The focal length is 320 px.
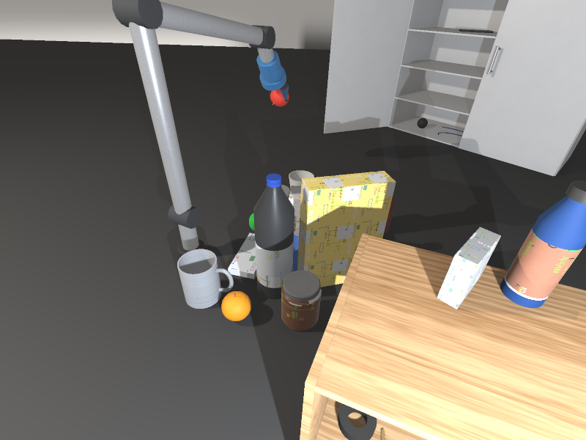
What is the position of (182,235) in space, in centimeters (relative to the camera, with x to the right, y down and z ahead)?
(-29.3, 4.2, 83.9)

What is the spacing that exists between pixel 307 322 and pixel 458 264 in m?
0.390

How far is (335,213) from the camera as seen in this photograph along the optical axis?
0.687 metres

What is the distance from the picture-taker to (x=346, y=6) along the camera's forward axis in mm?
1418

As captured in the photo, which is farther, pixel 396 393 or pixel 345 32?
pixel 345 32

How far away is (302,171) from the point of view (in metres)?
1.162

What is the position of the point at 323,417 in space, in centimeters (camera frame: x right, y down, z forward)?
(5.3, 34.2, 55.0)

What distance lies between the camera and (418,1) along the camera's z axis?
1542mm

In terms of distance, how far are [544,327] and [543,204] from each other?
1038mm

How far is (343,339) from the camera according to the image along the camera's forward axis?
36.2cm

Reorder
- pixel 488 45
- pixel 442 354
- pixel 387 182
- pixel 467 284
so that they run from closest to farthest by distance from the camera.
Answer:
pixel 442 354, pixel 467 284, pixel 387 182, pixel 488 45

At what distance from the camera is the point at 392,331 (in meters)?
0.373

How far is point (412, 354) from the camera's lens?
34.9 cm

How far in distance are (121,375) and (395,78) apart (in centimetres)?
176.3

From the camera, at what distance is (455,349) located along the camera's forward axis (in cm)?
35.5

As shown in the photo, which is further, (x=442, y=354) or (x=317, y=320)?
(x=317, y=320)

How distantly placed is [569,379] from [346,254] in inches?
18.58
